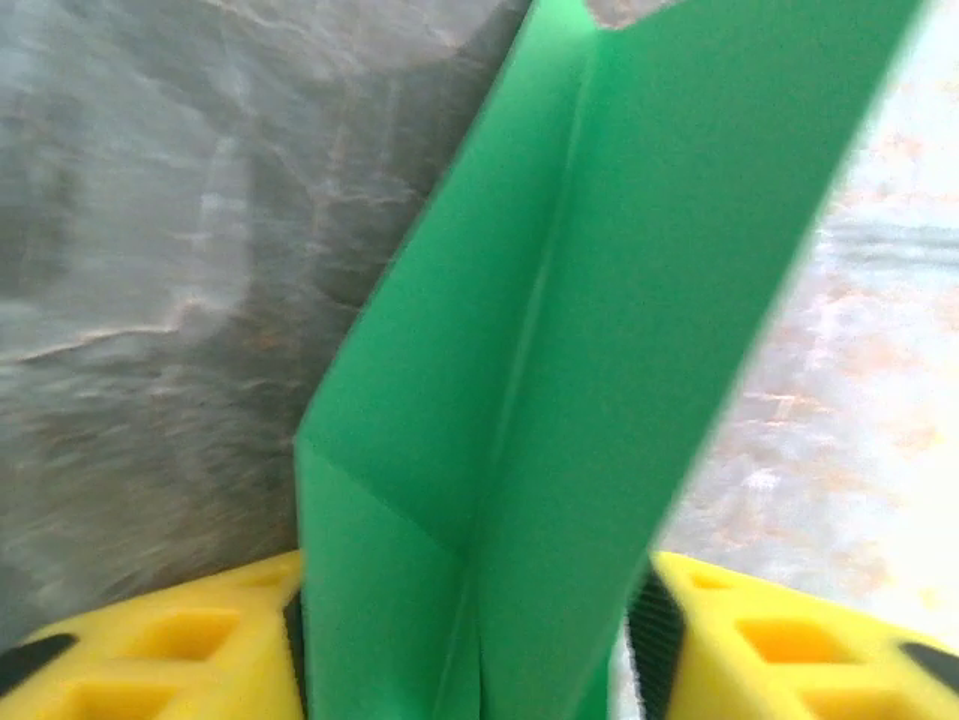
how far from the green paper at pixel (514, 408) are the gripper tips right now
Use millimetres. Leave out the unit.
27
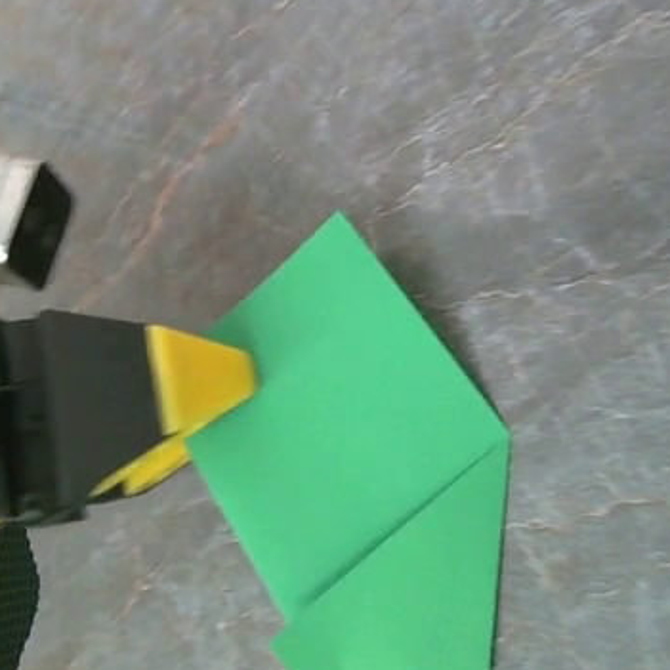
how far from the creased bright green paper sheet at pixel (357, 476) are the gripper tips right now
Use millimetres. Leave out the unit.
146
